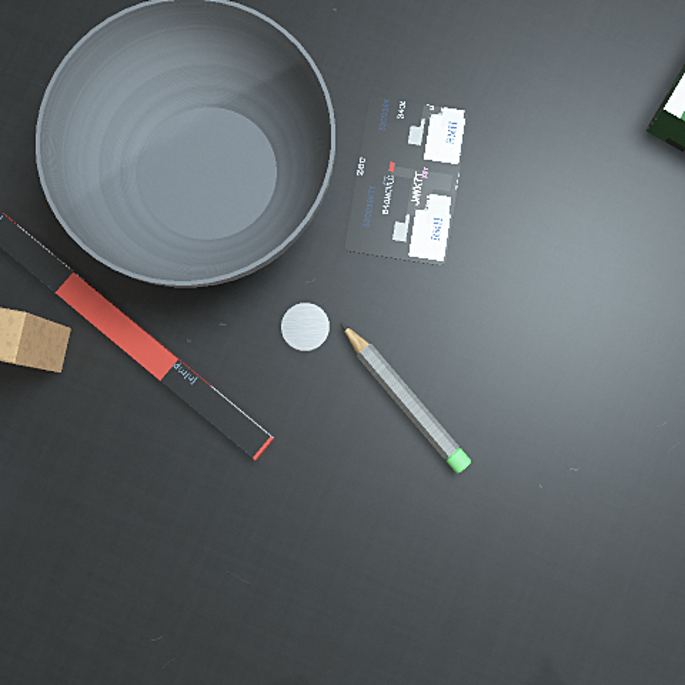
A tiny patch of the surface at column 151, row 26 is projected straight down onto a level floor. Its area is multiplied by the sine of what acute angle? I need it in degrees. 15
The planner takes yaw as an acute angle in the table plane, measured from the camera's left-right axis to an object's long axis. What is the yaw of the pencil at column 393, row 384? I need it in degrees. 50
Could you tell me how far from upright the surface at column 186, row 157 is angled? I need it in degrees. 90
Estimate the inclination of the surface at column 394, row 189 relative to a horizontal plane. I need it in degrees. 0
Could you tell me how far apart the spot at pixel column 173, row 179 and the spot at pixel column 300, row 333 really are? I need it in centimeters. 10.6
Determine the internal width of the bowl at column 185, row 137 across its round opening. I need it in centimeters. 13.6
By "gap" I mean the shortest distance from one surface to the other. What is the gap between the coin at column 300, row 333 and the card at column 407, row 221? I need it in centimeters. 3.4
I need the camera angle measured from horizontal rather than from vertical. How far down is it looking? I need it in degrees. 83
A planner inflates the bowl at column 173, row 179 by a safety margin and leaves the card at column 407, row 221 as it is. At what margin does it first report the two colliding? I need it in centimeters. 3.0
